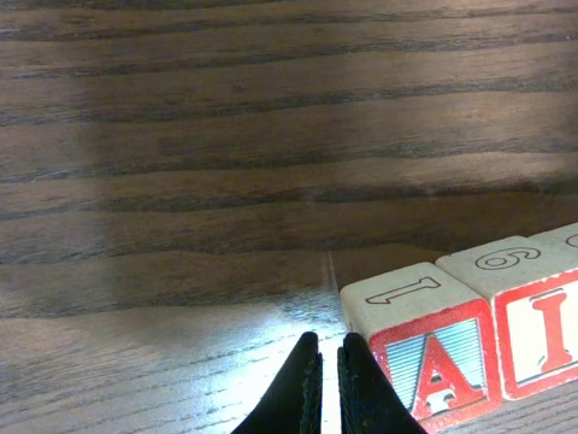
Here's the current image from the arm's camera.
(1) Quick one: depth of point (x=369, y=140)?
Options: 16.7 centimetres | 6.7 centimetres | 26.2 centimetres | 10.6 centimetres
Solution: 10.6 centimetres
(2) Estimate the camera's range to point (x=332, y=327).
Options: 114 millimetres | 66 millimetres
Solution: 114 millimetres
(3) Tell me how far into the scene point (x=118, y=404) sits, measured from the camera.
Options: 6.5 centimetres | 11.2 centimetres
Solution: 11.2 centimetres
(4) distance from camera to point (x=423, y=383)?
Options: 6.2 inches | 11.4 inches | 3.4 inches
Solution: 3.4 inches
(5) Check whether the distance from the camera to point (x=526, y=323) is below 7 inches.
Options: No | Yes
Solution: Yes
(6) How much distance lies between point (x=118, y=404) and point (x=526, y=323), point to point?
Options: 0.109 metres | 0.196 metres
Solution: 0.109 metres
